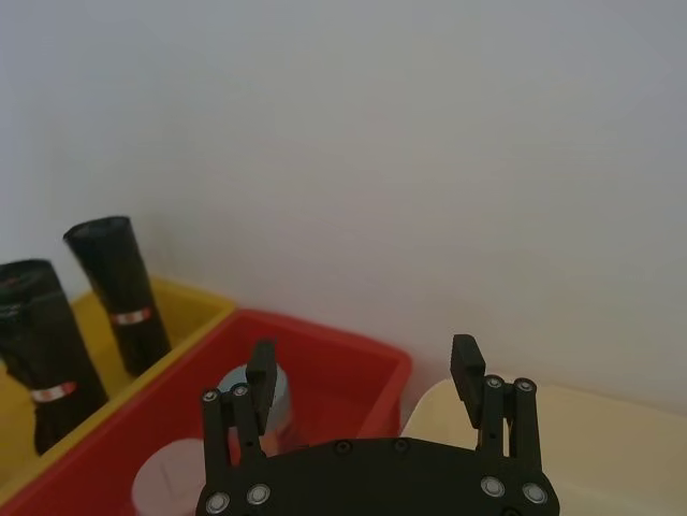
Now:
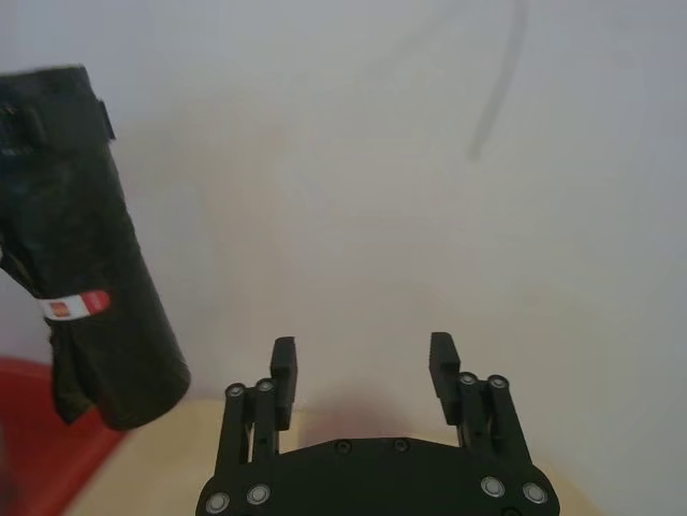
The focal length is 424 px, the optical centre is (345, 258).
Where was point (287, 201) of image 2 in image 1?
[631, 119]
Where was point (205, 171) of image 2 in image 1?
[505, 94]
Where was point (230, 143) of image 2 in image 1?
[548, 48]
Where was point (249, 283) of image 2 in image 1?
[550, 238]
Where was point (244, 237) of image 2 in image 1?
[551, 177]
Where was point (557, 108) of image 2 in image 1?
out of view
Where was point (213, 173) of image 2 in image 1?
[516, 95]
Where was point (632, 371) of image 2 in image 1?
out of view
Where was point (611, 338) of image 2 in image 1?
out of view
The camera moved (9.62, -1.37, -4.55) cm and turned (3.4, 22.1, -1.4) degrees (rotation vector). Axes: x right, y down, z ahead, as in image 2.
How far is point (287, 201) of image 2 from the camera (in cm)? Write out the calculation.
Same point in image 1: (631, 119)
Lens distortion: small
Corrected for the turn = (631, 119) rotated by (-3.4, -22.1, 1.4) degrees = (434, 169)
Parallax in x = 434 - 287 = 147 px
Pixels from centre = 434 - 345 = 89 px
Depth = (focal length * move right - pixels from centre * move ahead) / parallax = (424 * 9.62 - 89 * (-4.55)) / 147 = (4078.88 - (-404.95)) / 147 = 4483.83 / 147 = 30.5 cm
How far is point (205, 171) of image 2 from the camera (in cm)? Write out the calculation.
Same point in image 1: (505, 94)
Lens distortion: small
Corrected for the turn = (505, 94) rotated by (-3.4, -22.1, 1.4) degrees = (336, 134)
Parallax in x = 336 - 205 = 131 px
Pixels from centre = 336 - 345 = -9 px
Depth = (focal length * move right - pixels from centre * move ahead) / parallax = (424 * 9.62 - (-9) * (-4.55)) / 131 = (4078.88 - 40.95) / 131 = 4037.93 / 131 = 30.8 cm
